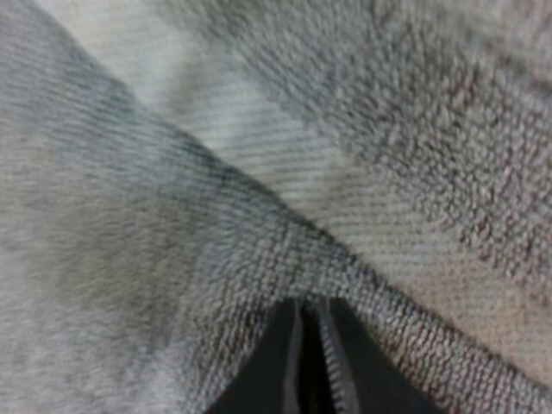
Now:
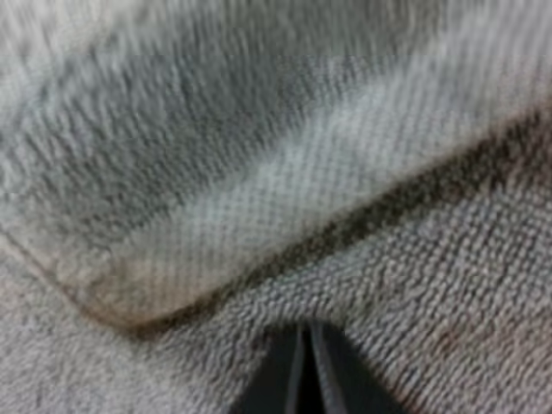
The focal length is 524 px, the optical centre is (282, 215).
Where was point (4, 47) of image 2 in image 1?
out of view
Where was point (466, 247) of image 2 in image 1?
out of view
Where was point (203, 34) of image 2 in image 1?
out of view
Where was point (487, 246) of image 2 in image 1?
out of view
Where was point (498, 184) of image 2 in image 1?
out of view
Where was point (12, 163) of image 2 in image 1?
out of view
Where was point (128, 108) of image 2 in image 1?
out of view
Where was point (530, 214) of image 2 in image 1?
out of view
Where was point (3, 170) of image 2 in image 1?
out of view
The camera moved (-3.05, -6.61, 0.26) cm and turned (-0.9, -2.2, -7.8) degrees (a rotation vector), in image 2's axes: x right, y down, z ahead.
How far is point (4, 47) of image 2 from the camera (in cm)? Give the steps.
Match in image 1: out of view, so can't triangulate
Depth ≈ 11.1 cm
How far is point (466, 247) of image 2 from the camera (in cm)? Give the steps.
Match in image 1: out of view, so can't triangulate
Depth ≈ 10.7 cm
